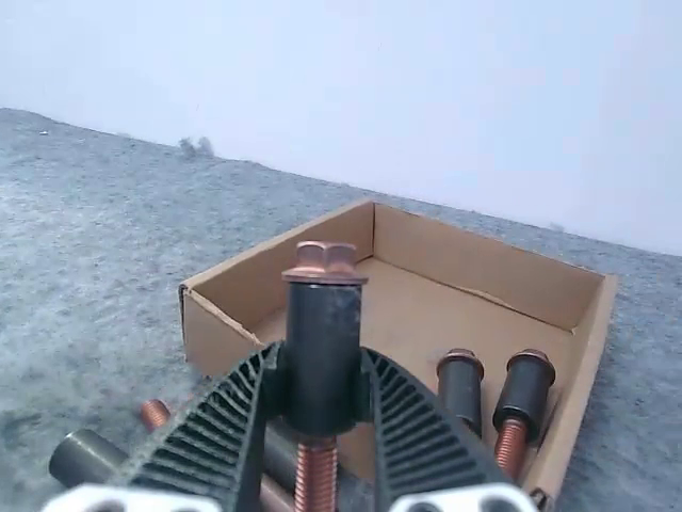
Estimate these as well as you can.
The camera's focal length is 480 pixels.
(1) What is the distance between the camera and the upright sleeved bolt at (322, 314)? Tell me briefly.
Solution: The estimated depth of the upright sleeved bolt at (322, 314) from the camera is 110 mm.
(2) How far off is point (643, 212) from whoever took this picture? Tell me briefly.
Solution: In camera coordinates, point (643, 212) has a depth of 373 mm.
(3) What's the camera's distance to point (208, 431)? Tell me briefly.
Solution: From the lens, point (208, 431) is about 89 mm away.
